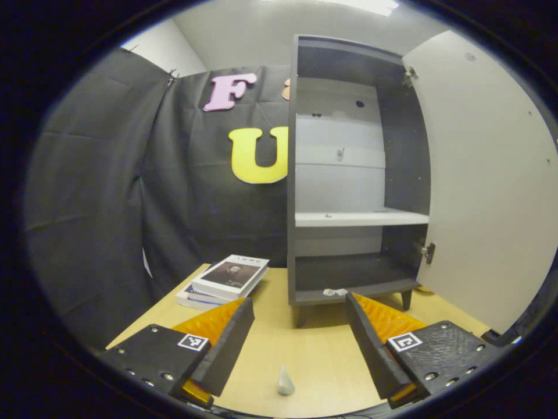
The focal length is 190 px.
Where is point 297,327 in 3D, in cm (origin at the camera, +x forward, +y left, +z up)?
(41.8, -4.1, -37.4)

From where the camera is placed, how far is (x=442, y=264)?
0.29 m

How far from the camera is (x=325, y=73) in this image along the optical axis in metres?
0.53

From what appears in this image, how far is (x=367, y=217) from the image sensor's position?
0.39m

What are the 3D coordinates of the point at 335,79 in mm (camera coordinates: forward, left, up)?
(582, -219, 636)

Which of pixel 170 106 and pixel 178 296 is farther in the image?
pixel 170 106

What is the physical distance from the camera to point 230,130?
840 millimetres

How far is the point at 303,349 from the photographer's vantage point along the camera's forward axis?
12.89 inches

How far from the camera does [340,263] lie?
566mm

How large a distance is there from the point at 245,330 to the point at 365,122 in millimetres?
788

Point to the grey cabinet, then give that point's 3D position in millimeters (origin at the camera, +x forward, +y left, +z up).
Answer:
(352,174), at (625, -264, 144)

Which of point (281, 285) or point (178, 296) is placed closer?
point (178, 296)

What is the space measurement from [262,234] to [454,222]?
745 mm

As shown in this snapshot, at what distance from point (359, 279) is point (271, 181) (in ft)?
1.88

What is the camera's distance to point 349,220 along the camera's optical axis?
367 mm

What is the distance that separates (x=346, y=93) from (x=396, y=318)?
83.8 centimetres

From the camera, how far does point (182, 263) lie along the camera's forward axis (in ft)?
2.69

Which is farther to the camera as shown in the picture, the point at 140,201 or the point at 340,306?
the point at 140,201
